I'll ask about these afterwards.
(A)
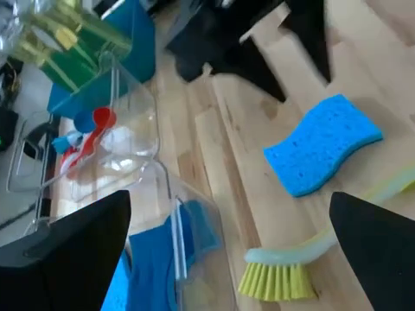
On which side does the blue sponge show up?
right
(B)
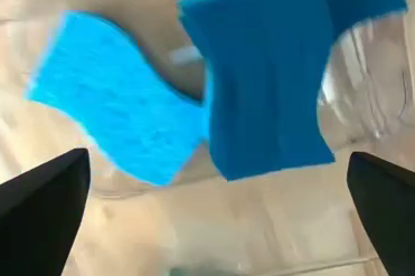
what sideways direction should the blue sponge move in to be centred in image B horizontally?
right
